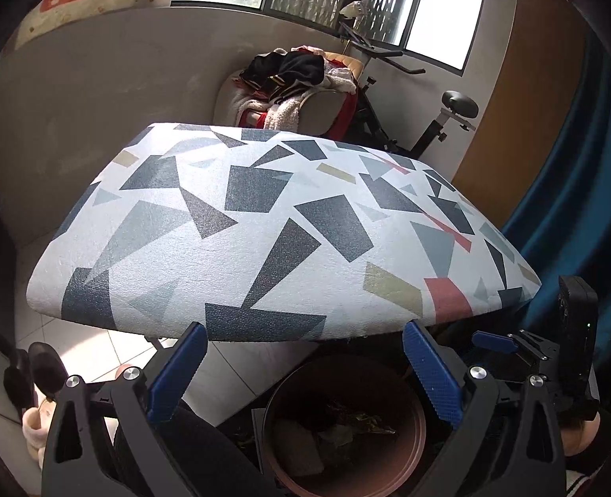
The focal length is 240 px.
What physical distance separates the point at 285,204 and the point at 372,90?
1.510 m

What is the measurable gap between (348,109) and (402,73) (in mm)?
619

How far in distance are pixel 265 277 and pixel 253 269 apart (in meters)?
0.017

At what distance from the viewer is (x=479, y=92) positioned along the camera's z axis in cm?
89.6

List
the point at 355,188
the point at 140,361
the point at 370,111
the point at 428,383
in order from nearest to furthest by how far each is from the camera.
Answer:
1. the point at 428,383
2. the point at 355,188
3. the point at 140,361
4. the point at 370,111

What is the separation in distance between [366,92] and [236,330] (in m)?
1.732

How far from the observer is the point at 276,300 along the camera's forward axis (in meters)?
0.239

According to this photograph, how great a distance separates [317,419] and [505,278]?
48.0 cm

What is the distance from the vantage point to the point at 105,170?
1.096ft

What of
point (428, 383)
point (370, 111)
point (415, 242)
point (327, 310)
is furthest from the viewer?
point (370, 111)

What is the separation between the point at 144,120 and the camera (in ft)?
2.865

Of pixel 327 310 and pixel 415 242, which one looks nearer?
pixel 327 310

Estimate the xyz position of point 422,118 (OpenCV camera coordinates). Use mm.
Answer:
(718, -802, 1216)

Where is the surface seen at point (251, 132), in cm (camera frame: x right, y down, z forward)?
(-14.3, -31.2, 59.0)

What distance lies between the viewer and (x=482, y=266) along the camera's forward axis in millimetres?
374

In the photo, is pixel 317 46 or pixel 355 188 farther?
pixel 317 46

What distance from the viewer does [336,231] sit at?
34.4 centimetres

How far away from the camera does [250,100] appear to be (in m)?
0.963

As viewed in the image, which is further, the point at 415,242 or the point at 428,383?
the point at 415,242

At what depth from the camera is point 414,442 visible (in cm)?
27.6

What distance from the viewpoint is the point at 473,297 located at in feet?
1.009

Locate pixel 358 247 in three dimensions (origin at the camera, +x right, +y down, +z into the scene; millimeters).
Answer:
(73, -1, 328)

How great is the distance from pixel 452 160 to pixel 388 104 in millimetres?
576
